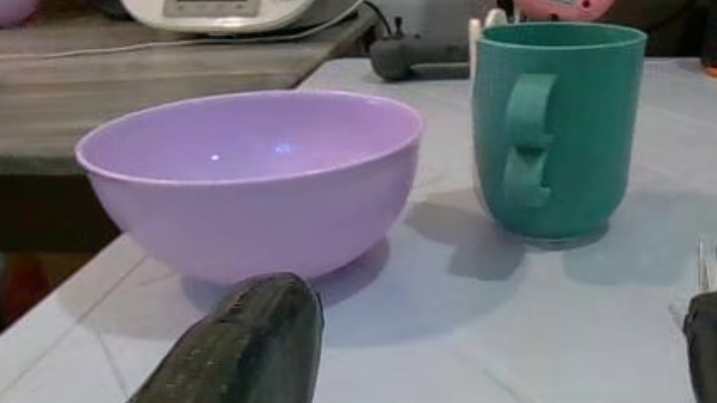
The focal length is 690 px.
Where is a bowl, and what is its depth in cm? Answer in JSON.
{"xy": [235, 186], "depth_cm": 22.7}
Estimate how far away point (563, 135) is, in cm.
29.3
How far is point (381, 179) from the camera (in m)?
0.258
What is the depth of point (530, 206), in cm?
30.4
